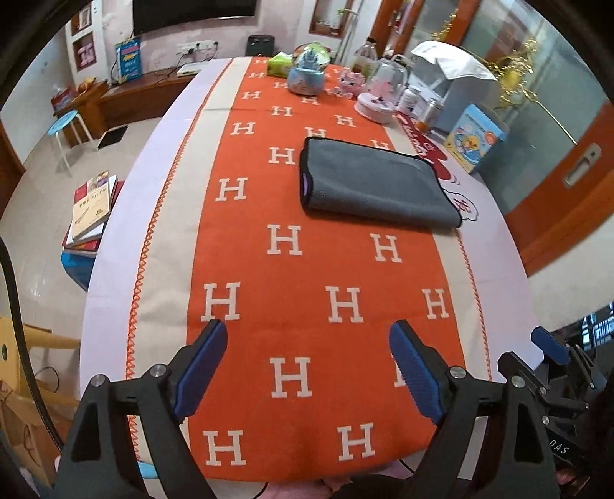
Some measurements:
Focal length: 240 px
**Checking: how far is the orange H-patterned cloth @ (307, 276) from my camera right now? (Unit: inches) Digits only.**
11.7

**Looking at this photo, what's the depth of the grey towel @ (374, 184)? (Unit: inches) Digits only.**
14.8

**How far is the grey towel @ (374, 184) away from the orange H-patterned cloth @ (307, 276)? (Unit: inches) Digits only.**
8.0

**From where this photo was taken, how far away is the spot at pixel (329, 414)? (Unit: inches) Digits only.**
8.9

**Which is closer to where the photo was taken from, the spot at pixel (410, 234) or the spot at pixel (207, 291)?**
spot at pixel (207, 291)

**Straight-line distance, the spot at pixel (421, 308) to the spot at pixel (382, 307)? (Unit: inches) Digits only.**
2.7

**Depth reading at the spot at pixel (421, 308)? (Unit: inches) Digits only.**
12.1

**Let me know the depth of the spot at pixel (382, 307). (Unit: inches) Digits only.**
11.7

